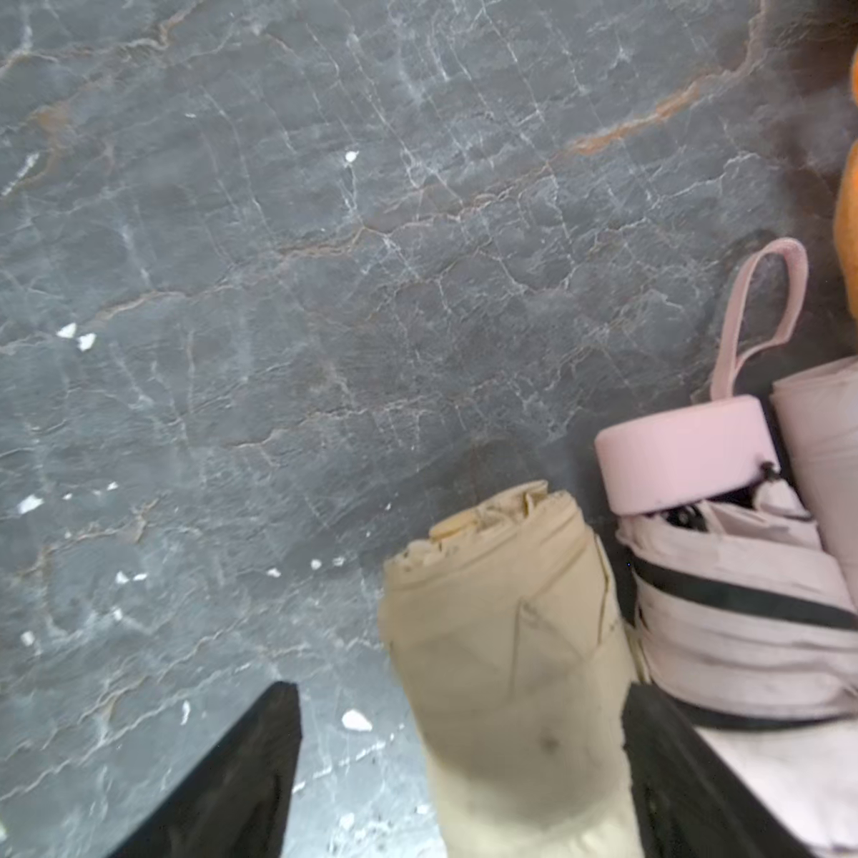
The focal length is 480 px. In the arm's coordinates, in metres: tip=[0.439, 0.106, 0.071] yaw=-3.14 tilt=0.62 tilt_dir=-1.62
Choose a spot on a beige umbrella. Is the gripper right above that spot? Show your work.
Beige umbrella: pixel (513, 669)
Where the gripper would land: (490, 689)
Error right in the image ≈ 0.005 m
Error up in the image ≈ 0.004 m
Image right, in the arm's axes = (cos(yaw), sin(yaw)) = (cos(-3.14), sin(-3.14)) = (-1.000, -0.002)
Image up, in the arm's axes = (-sin(yaw), cos(yaw)) = (0.002, -1.000)
Move = error right · image right + error up · image up = 0.005 · (-1.000, -0.002) + 0.004 · (0.002, -1.000) = (-0.005, -0.004) m
New position = tip + move = (0.439, 0.106) + (-0.005, -0.004) = (0.434, 0.102) m
Distance to move = √((-0.005)² + (-0.004)²) = 0.006 m
Lined up (within 0.02 m)? 0.006 < 0.02, so yes
